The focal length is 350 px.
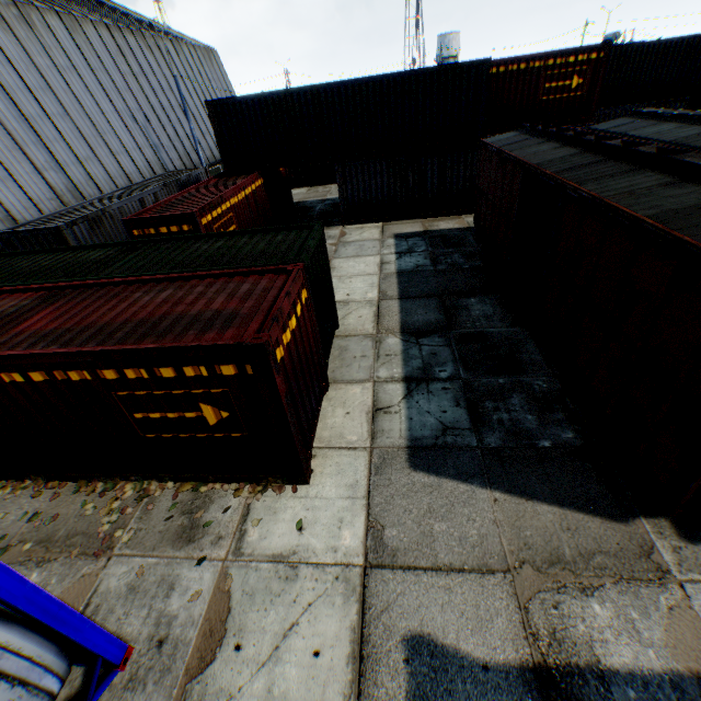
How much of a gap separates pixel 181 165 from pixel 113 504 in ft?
97.2

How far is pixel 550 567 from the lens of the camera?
4.67 m

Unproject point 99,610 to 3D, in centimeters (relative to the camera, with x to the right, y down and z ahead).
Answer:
(-351, 363, 489)

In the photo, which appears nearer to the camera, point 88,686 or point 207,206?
point 88,686

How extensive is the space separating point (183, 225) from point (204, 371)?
8780 millimetres

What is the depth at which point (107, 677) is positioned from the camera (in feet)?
13.8

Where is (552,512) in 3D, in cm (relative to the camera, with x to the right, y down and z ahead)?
(303, 242, 525)

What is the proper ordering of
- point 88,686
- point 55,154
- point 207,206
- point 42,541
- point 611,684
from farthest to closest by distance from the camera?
point 55,154 > point 207,206 > point 42,541 > point 88,686 > point 611,684

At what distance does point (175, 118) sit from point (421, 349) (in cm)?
3210

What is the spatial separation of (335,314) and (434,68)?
12.0 metres

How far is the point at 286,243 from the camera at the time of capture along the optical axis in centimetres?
784

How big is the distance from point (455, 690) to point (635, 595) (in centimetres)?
253

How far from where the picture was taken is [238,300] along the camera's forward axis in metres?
5.73

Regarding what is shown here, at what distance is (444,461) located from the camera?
618cm

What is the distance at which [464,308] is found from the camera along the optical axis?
33.7 ft

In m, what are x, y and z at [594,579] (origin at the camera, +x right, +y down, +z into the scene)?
(3.13, 2.95, 4.50)

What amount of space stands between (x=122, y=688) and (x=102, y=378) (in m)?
3.84

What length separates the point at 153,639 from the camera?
4.54 m

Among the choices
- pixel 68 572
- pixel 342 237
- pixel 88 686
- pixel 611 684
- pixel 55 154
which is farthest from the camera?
pixel 55 154

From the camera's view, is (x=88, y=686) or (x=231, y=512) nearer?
(x=88, y=686)

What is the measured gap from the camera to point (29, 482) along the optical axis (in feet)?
22.5

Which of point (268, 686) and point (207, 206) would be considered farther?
point (207, 206)

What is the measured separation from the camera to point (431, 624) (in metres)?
4.32
